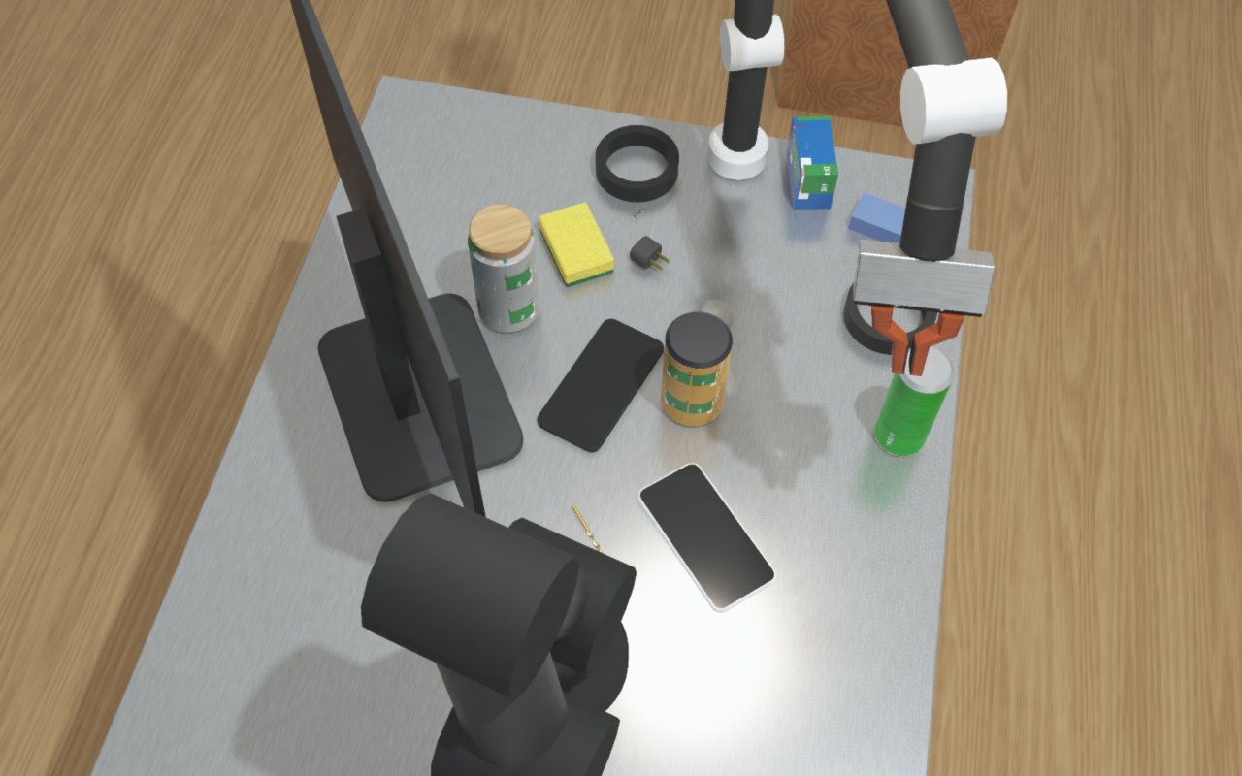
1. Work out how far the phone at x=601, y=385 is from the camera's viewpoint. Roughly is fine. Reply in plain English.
In camera coordinates, the phone at x=601, y=385 has a depth of 1.3 m.
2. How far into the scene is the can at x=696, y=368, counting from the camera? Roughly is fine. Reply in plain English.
The camera is separated from the can at x=696, y=368 by 1.2 m.
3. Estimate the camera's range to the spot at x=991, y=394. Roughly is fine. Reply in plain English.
Along the camera's viewing axis, the spot at x=991, y=394 is 2.4 m out.
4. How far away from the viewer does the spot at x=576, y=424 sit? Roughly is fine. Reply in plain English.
The distance from the camera to the spot at x=576, y=424 is 1.3 m.
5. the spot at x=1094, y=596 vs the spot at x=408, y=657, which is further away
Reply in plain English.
For the spot at x=1094, y=596 versus the spot at x=408, y=657, the deeper object is the spot at x=1094, y=596.
